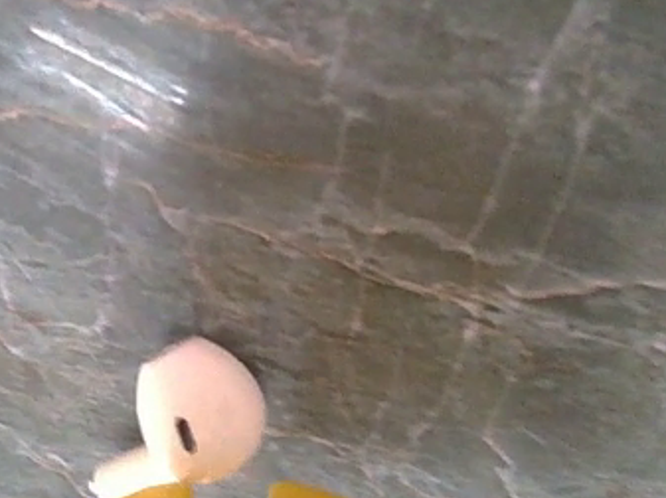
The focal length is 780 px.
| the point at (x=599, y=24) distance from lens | 6 centimeters |
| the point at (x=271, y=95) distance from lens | 7 centimeters |
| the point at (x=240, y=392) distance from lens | 9 centimeters |
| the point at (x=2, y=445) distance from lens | 11 centimeters |
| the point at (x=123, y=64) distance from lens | 7 centimeters |
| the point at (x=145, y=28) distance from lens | 7 centimeters |
